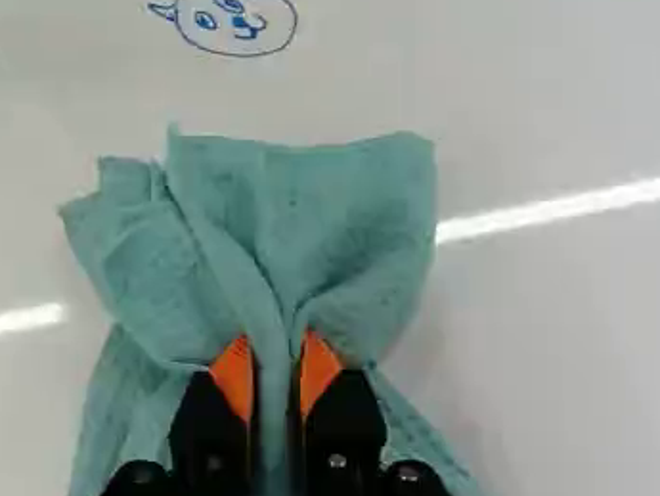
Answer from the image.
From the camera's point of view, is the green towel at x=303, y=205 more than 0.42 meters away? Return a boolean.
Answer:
False
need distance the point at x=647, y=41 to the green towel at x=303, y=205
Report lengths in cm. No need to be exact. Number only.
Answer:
25
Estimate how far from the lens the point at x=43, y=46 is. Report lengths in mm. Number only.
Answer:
297
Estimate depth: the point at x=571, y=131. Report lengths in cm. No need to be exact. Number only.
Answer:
27
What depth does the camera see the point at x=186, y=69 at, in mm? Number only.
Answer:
288
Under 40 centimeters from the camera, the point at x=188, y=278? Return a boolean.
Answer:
True
